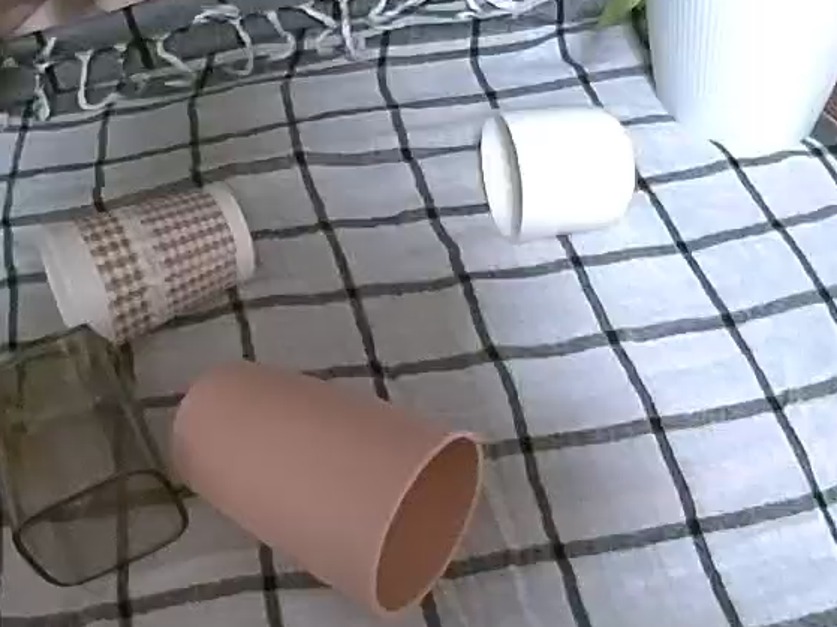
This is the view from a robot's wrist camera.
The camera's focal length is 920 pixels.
If the pink cup at [333, 496] and the small white cup at [557, 174] are sorted by x with reverse=True, which ends up last, the small white cup at [557, 174] or the pink cup at [333, 496]?
1: the pink cup
2: the small white cup
Answer: 1
For a viewer looking at a mirror reflection of this photo, which item sits on the left-hand side, the patterned paper cup at [153, 264] or the pink cup at [333, 496]?
1: the pink cup
2: the patterned paper cup
Answer: 1
Would turning the camera left swing it toward or away from the patterned paper cup at [153, 264]?
1: toward
2: away from
Answer: 1
To set a sponge in the opposite half of the image from the small white cup at [557, 174], should the robot put it in the right or left half?
1: left
2: right
Answer: 1
Splitting the photo down the middle, which half would be safe to throw away if the part of the white plant pot at [759, 24] is needed, right or left?
1: right
2: left
Answer: 2
